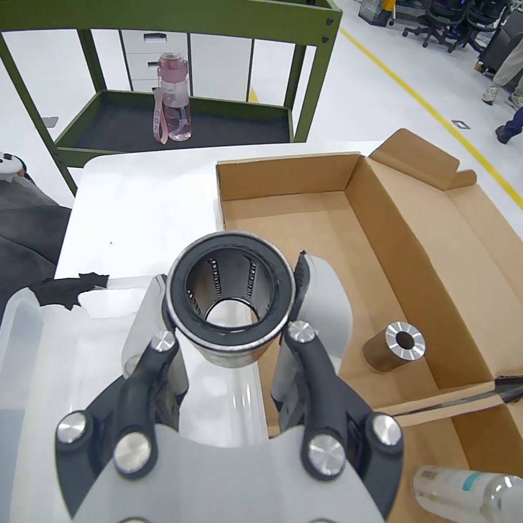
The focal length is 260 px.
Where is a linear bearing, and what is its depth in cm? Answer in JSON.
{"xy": [228, 350], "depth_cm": 9.8}
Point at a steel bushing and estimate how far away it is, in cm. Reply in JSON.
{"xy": [394, 347], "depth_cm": 23.7}
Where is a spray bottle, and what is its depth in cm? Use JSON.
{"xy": [495, 501], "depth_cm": 14.1}
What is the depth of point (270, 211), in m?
0.387
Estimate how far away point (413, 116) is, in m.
1.750
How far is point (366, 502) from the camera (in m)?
0.049
